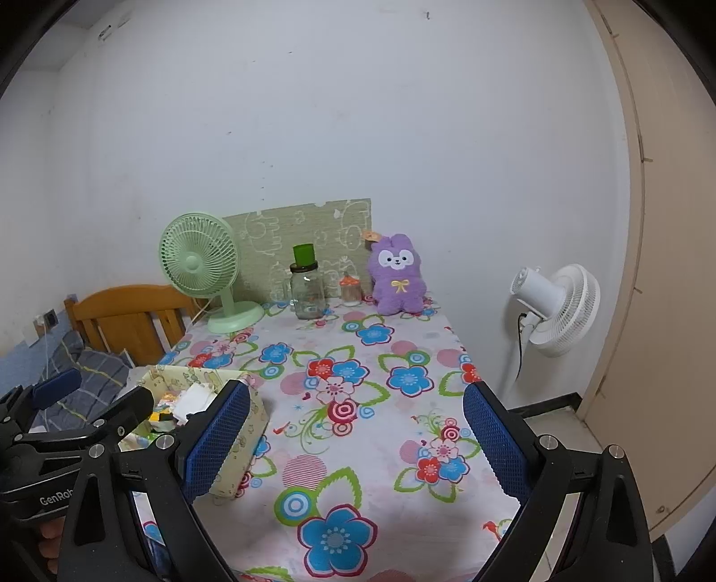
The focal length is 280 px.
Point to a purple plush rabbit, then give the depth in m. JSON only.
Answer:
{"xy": [398, 276], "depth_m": 0.686}

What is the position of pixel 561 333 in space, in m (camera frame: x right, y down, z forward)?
(0.545, 0.071, 0.578)

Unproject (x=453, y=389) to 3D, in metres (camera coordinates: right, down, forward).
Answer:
(0.163, 0.137, 0.427)

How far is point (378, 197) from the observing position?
2.379 feet

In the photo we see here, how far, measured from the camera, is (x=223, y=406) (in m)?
0.089

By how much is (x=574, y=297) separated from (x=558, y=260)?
0.284 m

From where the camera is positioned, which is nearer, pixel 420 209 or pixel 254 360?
pixel 254 360

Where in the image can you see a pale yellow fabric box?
(248, 427)

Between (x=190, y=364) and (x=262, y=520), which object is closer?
(x=262, y=520)

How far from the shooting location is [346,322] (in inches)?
26.76

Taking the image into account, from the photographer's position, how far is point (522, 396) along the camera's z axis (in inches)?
41.18

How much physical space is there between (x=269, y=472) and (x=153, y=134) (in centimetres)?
102.1

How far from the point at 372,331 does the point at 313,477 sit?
37.6cm

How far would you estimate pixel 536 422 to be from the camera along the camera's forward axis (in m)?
1.080

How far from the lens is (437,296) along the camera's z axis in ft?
2.754

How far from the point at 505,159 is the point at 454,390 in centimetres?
69.5

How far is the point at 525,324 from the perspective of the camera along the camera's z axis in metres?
0.701

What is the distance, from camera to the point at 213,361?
1.838ft
